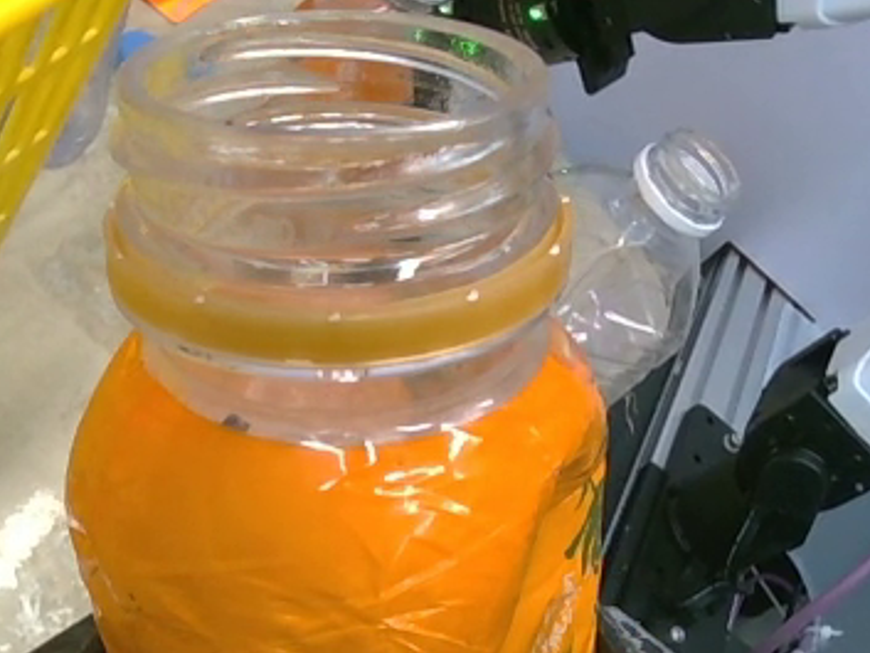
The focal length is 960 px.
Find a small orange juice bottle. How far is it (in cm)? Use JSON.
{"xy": [331, 553], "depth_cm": 8.0}
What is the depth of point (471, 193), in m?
0.075
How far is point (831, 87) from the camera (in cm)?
66.9
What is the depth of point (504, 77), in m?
0.082
